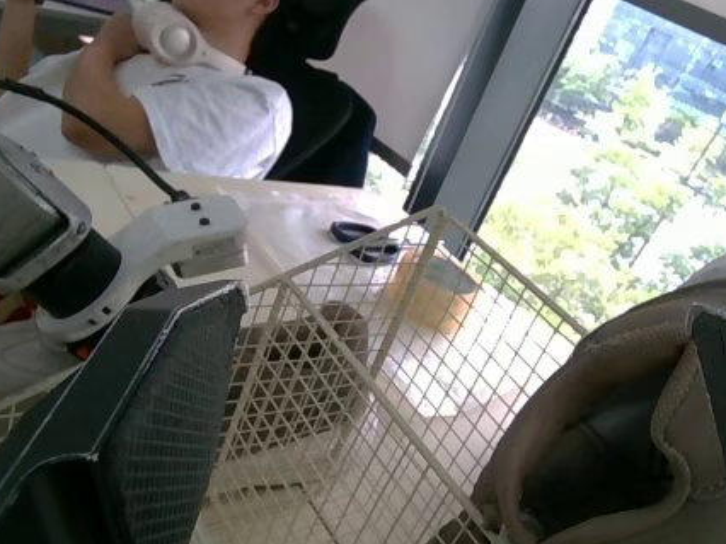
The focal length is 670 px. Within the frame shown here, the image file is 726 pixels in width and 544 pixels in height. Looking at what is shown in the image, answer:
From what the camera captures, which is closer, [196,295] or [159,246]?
[196,295]

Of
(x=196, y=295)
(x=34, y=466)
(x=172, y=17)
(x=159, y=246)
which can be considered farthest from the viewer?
(x=172, y=17)

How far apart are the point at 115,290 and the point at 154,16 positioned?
0.715 metres

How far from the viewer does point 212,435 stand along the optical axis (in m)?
0.089

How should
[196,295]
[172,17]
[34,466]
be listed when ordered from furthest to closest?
[172,17] > [196,295] > [34,466]

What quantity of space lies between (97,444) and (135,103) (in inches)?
36.74

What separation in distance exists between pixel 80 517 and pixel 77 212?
300 mm

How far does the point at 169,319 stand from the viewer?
0.079 m

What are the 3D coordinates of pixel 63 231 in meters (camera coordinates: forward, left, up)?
(0.322, 0.139, 0.019)

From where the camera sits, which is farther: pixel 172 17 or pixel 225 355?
pixel 172 17

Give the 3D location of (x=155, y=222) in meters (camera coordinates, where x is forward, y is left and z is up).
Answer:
(0.365, 0.109, 0.026)

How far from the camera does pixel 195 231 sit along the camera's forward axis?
0.360 meters

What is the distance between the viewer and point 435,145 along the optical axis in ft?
3.671

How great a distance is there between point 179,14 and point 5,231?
0.736 metres

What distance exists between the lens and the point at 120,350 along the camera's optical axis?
74mm

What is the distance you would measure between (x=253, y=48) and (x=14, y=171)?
30.56 inches

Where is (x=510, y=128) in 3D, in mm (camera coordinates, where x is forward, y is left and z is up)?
(1161, -259, 250)

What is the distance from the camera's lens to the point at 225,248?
0.372m

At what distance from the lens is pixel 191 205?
1.233 feet

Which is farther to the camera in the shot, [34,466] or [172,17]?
[172,17]

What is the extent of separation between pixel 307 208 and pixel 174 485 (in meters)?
0.871

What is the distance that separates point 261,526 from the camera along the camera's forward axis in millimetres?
408

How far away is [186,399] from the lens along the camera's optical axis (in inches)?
3.13
